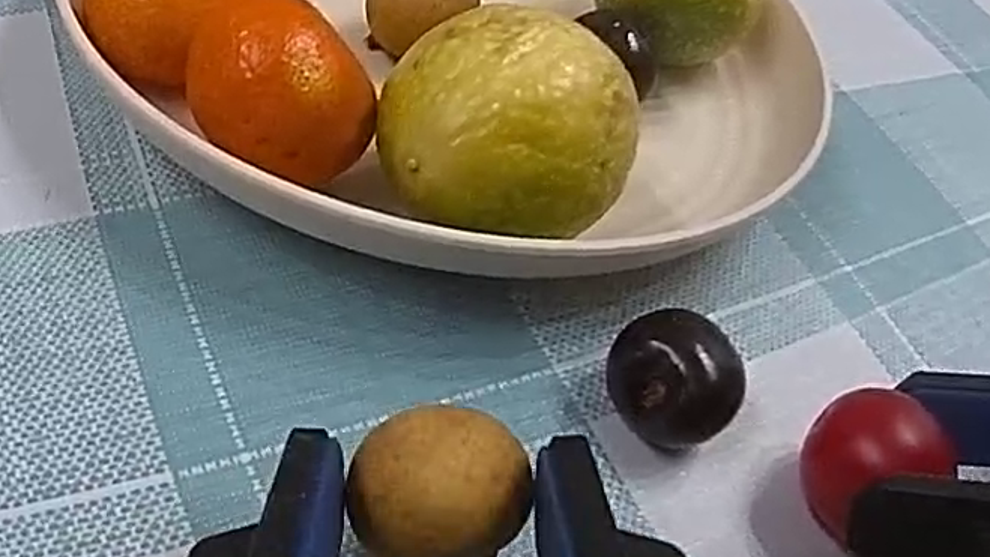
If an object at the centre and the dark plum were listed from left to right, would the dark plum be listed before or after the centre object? After
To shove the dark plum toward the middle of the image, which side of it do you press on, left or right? Right
